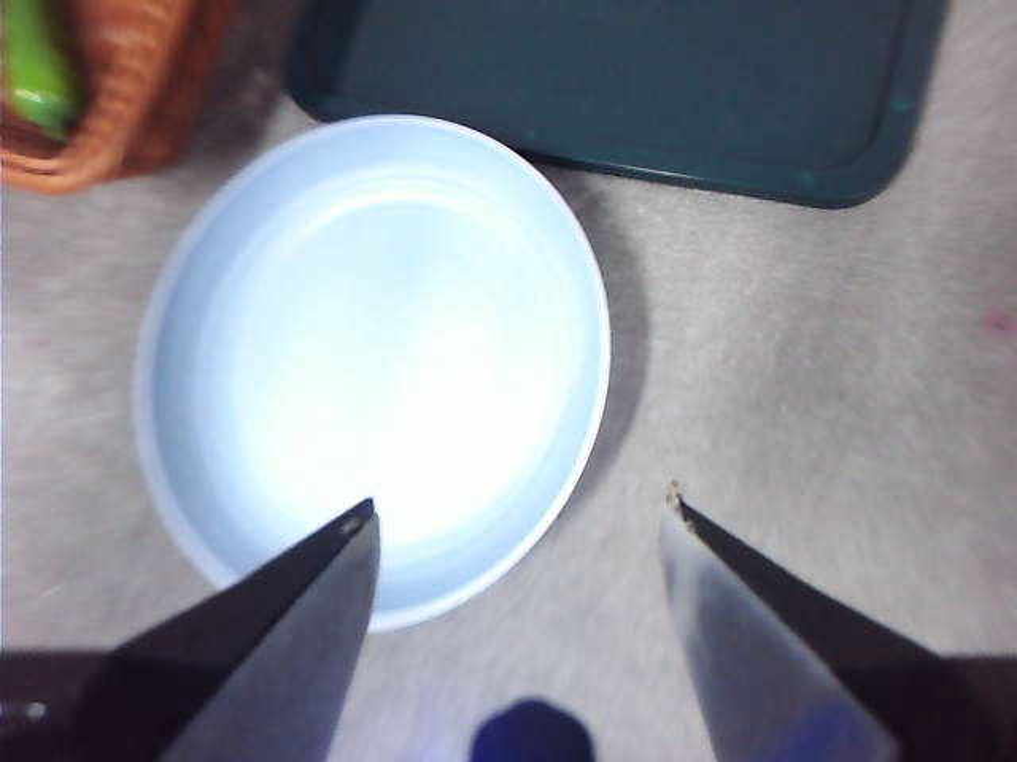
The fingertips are 14.7 cm off the table.
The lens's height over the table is 26.9 cm.
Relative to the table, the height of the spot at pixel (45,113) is 3.0 cm.
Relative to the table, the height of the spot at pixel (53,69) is 3.0 cm.
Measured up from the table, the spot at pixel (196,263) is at 1.8 cm.
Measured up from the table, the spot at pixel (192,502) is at 2.2 cm.
